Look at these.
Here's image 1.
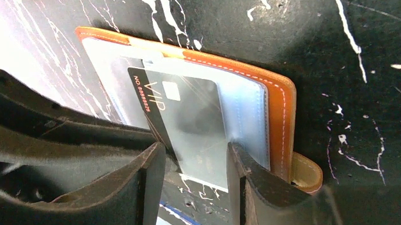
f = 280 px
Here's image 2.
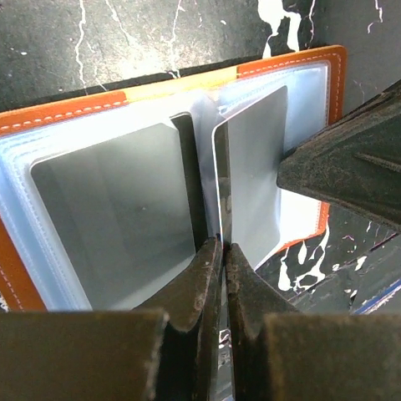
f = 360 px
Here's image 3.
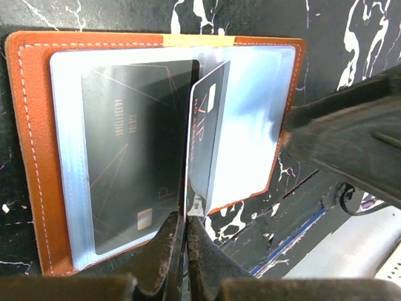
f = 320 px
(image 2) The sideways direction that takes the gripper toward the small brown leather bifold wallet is left.
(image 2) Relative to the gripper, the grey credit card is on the left.
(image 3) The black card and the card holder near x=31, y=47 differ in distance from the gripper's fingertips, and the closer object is the black card.
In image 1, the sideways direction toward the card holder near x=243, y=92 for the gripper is right.
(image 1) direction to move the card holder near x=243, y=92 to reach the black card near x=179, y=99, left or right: left
